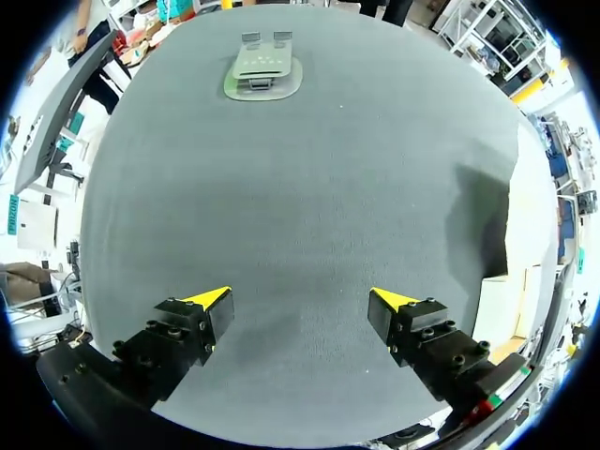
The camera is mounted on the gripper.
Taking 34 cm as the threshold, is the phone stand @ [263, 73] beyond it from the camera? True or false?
false
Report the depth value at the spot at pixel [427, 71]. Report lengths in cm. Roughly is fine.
about 19 cm
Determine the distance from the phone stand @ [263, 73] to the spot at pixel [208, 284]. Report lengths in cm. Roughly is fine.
about 19 cm
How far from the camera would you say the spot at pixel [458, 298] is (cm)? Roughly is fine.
about 15 cm
